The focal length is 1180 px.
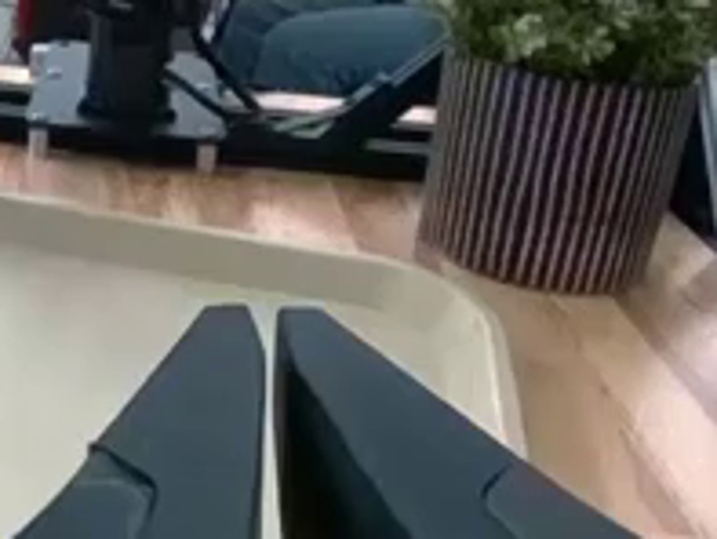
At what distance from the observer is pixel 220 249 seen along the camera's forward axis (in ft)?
1.854

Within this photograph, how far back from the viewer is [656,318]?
630 millimetres

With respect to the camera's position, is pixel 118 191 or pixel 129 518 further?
pixel 118 191

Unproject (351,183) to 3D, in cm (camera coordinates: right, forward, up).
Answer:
(-0.7, 74.1, 5.4)

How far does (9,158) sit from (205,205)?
0.130 metres

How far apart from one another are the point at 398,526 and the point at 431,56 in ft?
2.281

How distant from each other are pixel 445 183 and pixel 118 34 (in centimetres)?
22.4

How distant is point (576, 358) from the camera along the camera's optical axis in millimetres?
570

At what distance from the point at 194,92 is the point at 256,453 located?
0.688m

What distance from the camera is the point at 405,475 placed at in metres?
0.075

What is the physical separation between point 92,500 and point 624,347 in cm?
54.2

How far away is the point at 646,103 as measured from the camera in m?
0.609

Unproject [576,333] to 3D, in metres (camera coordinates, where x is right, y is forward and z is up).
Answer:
(0.102, 0.596, -0.029)

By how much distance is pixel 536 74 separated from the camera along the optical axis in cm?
59.7

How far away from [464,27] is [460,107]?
0.043 metres

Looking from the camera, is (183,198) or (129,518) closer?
(129,518)

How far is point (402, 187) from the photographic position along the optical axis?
29.77 inches

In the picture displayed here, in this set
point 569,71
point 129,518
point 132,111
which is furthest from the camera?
point 132,111

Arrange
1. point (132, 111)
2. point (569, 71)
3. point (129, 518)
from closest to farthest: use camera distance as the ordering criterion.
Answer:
point (129, 518), point (569, 71), point (132, 111)

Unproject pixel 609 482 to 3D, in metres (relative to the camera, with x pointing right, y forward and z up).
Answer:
(0.093, 0.478, -0.080)

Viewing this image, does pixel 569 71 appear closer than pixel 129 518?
No

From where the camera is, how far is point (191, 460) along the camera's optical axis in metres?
0.074

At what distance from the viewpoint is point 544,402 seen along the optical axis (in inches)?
20.76
